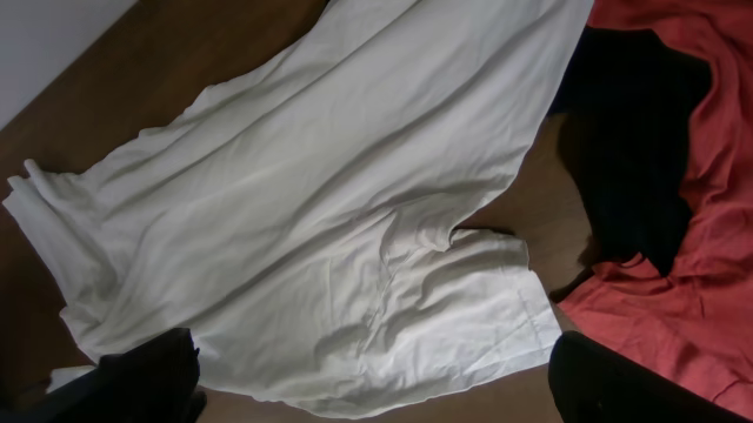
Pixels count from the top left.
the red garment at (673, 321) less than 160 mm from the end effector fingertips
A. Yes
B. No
B.
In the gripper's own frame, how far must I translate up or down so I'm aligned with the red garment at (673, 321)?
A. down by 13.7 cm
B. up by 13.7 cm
A.
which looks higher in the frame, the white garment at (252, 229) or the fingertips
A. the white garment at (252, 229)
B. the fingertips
A.
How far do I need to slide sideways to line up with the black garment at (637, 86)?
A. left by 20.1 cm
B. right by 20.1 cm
B.
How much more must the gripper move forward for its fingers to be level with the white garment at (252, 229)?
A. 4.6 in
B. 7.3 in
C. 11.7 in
C.
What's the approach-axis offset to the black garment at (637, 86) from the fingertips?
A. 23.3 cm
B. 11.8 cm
A.
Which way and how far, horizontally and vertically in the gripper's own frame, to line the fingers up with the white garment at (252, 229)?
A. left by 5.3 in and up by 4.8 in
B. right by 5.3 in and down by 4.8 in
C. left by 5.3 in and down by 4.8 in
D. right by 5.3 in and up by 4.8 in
C.
